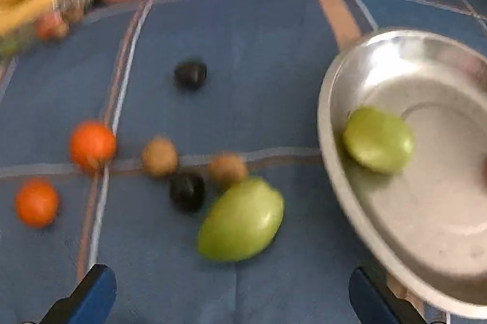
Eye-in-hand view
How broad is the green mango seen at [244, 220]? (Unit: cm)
3.7 centimetres

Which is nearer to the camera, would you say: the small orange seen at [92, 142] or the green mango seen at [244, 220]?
The green mango

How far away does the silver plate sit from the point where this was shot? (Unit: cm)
15.3 centimetres

